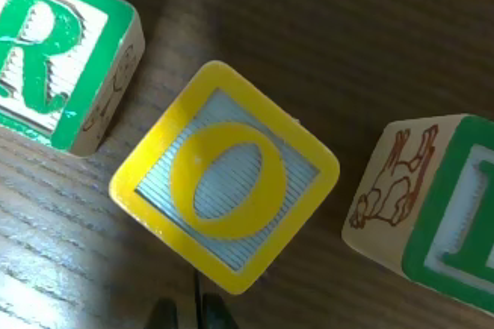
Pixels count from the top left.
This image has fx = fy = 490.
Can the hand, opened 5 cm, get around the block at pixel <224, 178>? Yes
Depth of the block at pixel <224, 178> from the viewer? 8.3 cm.
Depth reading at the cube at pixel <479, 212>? It's roughly 8.3 cm from the lens.
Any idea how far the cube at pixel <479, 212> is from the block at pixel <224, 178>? 4.4 cm or so.
